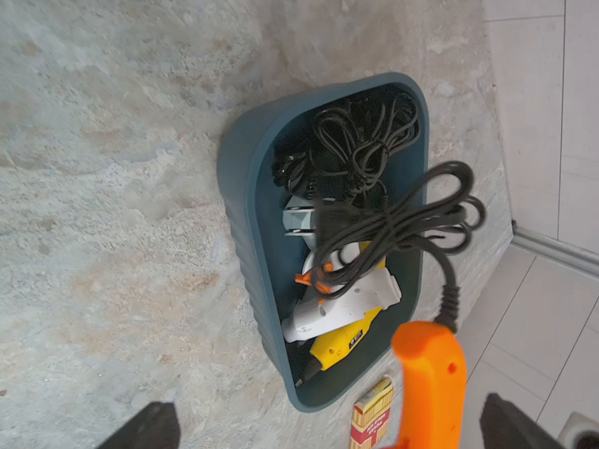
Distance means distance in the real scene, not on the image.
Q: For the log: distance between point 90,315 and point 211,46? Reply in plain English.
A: Roughly 166 mm in a straight line.
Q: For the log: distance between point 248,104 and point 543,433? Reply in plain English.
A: Roughly 217 mm in a straight line.
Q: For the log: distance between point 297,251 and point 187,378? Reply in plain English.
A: Roughly 126 mm in a straight line.
